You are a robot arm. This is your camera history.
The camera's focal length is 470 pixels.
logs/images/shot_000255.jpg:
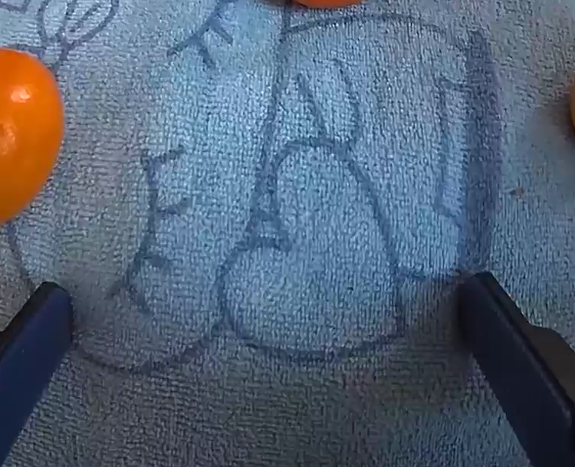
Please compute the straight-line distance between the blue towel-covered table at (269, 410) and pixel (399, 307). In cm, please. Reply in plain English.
roughly 3.8 centimetres

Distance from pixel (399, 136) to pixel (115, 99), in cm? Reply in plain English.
Best guess: 7.4 centimetres.

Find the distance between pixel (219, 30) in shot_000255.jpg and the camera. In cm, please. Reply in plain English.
Somewhere near 11.8 centimetres.

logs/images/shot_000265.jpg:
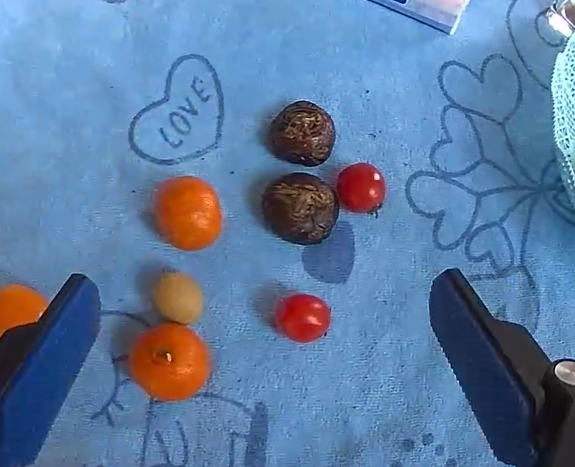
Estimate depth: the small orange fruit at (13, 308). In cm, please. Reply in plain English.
20.9 centimetres from the camera.

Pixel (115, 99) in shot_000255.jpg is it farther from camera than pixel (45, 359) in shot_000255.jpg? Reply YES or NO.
YES

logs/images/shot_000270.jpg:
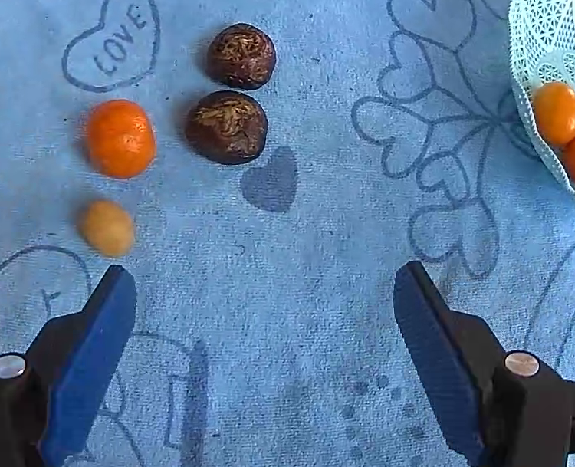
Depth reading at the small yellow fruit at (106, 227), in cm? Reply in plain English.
Maybe 21.0 centimetres.

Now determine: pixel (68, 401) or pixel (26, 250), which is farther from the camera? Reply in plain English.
Probably pixel (26, 250).

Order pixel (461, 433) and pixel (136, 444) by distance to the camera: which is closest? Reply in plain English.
Pixel (461, 433), I think.

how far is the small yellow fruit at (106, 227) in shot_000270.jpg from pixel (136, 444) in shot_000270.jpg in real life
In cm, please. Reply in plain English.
Just about 10.7 centimetres.

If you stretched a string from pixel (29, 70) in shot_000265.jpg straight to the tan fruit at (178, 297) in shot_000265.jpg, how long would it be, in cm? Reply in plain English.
Looks like 19.3 centimetres.

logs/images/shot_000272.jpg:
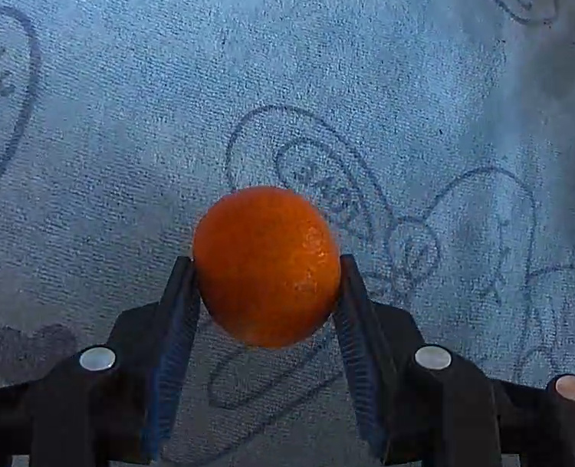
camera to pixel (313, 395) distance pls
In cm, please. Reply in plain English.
It's 17.9 centimetres away.

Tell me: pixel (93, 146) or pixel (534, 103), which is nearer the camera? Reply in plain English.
Pixel (93, 146) is nearer.

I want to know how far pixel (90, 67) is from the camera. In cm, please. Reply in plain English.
Depth: 16.7 centimetres.

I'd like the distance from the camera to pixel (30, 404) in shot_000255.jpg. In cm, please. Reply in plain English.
It's 8.3 centimetres away.

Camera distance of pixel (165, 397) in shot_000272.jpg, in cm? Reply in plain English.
It's roughly 8.4 centimetres from the lens.

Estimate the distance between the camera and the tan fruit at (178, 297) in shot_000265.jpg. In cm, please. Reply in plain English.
It's about 23.3 centimetres away.

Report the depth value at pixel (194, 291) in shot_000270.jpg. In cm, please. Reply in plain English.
Depth: 23.1 centimetres.

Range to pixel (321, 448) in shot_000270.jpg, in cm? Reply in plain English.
Approximately 22.1 centimetres.

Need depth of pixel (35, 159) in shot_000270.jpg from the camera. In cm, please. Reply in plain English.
22.7 centimetres, roughly.

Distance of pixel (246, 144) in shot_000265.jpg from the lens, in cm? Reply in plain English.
Close to 28.5 centimetres.

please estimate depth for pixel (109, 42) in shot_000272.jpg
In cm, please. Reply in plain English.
Roughly 17.1 centimetres.

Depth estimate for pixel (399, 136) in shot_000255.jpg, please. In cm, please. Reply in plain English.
Somewhere near 11.5 centimetres.

